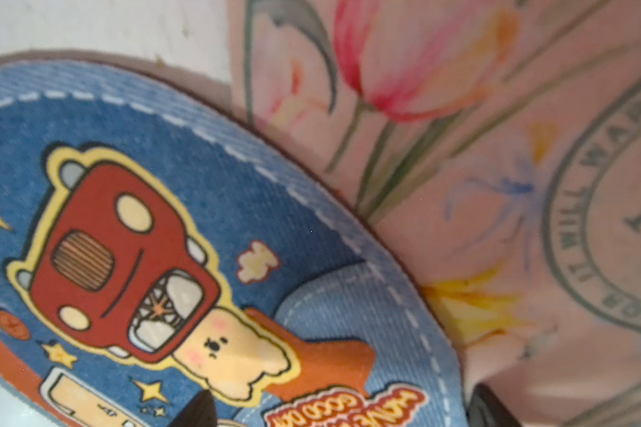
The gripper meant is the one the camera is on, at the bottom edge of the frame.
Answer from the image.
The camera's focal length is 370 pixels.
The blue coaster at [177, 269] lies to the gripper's left.
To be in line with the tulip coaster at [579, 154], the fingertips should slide 3.9 centimetres right.
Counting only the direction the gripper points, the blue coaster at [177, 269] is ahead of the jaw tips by 1.9 centimetres.
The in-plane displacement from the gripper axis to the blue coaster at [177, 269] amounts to 4.7 centimetres left and 2.7 centimetres up.
